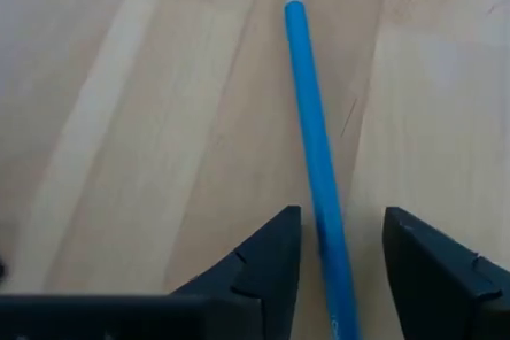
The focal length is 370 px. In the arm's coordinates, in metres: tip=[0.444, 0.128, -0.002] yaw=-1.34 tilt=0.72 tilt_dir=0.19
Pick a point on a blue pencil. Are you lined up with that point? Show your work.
Blue pencil: pixel (316, 168)
Where the gripper would land if lowered straight down: (345, 224)
Offset right in the image ≈ -0.009 m
Offset up in the image ≈ 0.015 m
Image right, in the arm's axes = (cos(yaw), sin(yaw)) = (cos(-1.34), sin(-1.34)) = (0.229, -0.973)
Image up, in the arm's axes = (-sin(yaw), cos(yaw)) = (0.973, 0.229)
Move = offset right × image right + offset up × image up = -0.009 × (0.229, -0.973) + 0.015 × (0.973, 0.229) = (0.013, 0.012) m
New position = tip + move = (0.444, 0.128) + (0.013, 0.012) = (0.457, 0.140) m
Distance to move = √(0.013² + 0.012²) = 0.018 m
Lined up (within 0.02 m)? 0.018 < 0.02, so yes
